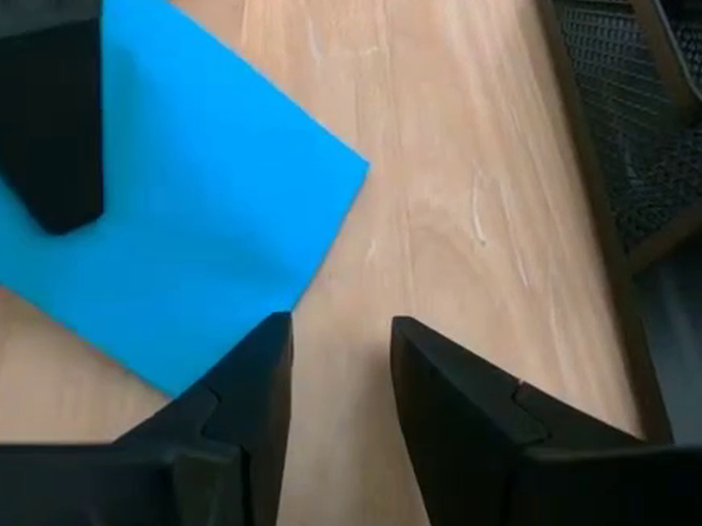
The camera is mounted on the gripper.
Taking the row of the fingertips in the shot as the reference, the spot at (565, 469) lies below it.
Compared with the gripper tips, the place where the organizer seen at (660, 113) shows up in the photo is higher.
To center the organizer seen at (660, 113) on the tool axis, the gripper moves 8 cm to the right and 4 cm up.
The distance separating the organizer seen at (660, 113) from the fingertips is 9 cm.
